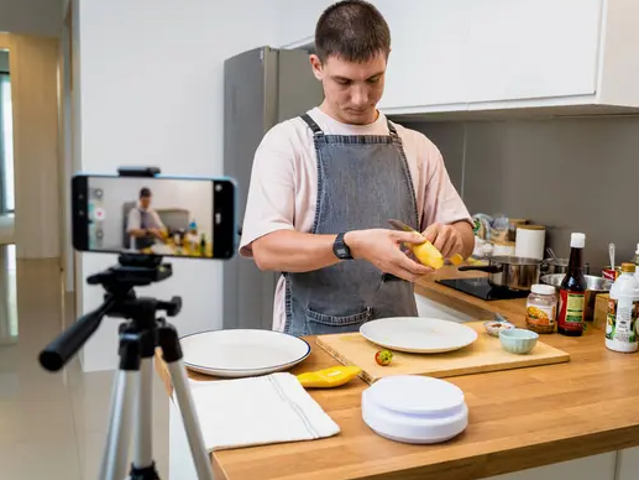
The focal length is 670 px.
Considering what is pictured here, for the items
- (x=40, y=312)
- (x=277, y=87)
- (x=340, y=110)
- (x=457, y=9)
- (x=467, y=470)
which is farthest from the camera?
(x=40, y=312)

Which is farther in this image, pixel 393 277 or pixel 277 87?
pixel 277 87

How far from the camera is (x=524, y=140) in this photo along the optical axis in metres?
2.52

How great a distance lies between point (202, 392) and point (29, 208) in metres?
6.26

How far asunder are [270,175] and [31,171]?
5.84 meters

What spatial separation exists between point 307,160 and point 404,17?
1.09 m

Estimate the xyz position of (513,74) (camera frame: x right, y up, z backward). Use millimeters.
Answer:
(566, 481, -1926)

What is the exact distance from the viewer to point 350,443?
39.5 inches

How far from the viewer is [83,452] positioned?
2.67m

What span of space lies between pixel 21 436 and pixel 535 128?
7.91ft

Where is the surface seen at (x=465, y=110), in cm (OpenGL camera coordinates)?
(49, 43, -220)

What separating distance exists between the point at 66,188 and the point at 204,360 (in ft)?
15.7

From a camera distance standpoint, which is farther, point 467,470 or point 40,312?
point 40,312

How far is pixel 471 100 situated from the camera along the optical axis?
2.12m

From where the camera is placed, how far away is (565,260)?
2290 mm

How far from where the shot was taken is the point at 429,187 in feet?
5.78

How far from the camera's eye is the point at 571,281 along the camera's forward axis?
5.21ft

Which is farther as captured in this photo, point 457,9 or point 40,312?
point 40,312

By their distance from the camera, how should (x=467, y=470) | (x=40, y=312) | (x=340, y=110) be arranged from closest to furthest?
(x=467, y=470) < (x=340, y=110) < (x=40, y=312)

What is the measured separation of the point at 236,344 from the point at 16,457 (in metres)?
1.69

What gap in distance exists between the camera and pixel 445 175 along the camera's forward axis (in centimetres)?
177

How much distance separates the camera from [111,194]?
2.56ft

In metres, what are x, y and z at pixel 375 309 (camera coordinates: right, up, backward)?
(0.14, -0.17, -1.66)
